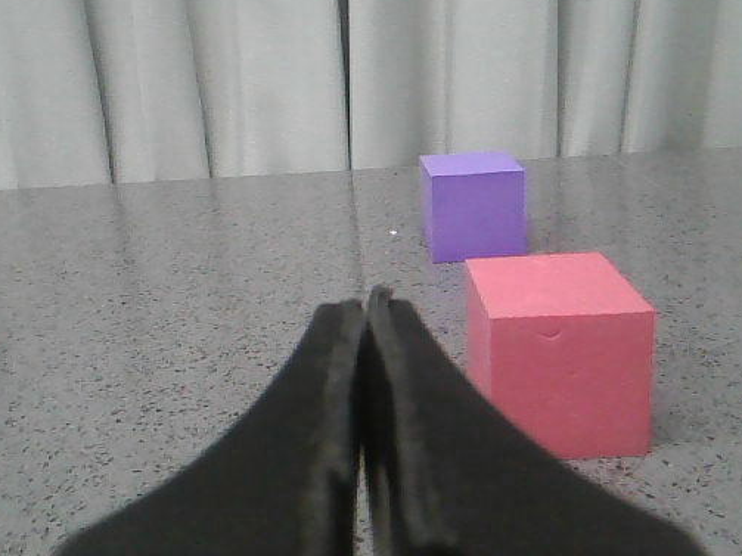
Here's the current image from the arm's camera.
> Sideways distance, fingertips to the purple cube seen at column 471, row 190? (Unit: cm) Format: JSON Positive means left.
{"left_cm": -7.5}
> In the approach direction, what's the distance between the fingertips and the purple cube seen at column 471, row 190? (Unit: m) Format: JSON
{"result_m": 0.336}
